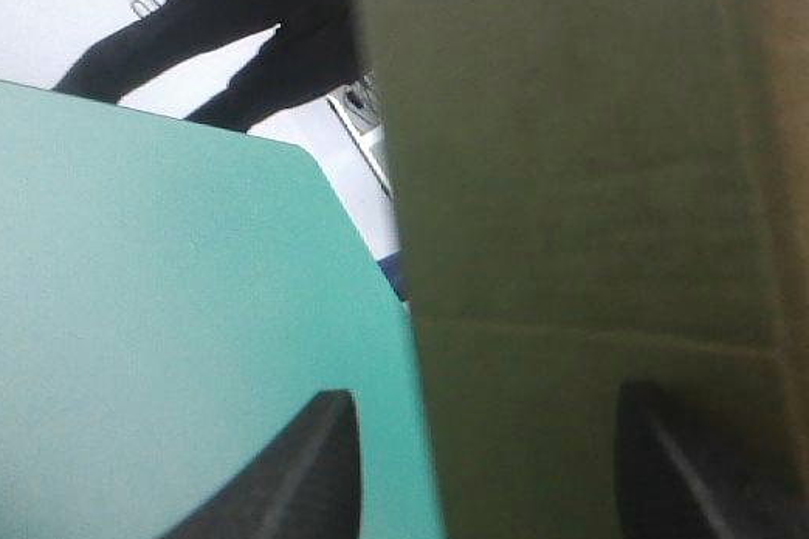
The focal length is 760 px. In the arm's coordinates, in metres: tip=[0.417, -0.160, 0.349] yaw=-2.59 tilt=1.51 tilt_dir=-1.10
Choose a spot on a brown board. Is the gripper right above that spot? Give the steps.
Brown board: pixel (611, 140)
Spot straight below the gripper: (490, 440)
Error right in the image ≈ -0.022 m (measured parallel to the ground, though from here the point appears right of the landing spot)
Error up in the image ≈ 0.021 m
Image right, in the arm's axes = (cos(yaw), sin(yaw)) = (cos(-2.59), sin(-2.59)) = (-0.852, -0.524)
Image up, in the arm's axes = (-sin(yaw), cos(yaw)) = (0.524, -0.852)
Move = error right × image right + error up × image up = -0.022 × (-0.852, -0.524) + 0.021 × (0.524, -0.852) = (0.030, -0.006) m
New position = tip + move = (0.417, -0.160) + (0.030, -0.006) = (0.447, -0.166) m
Distance to move = √(0.030² + (-0.006)²) = 0.031 m
Lined up (within 0.02 m)? 0.031 ≥ 0.02, so no
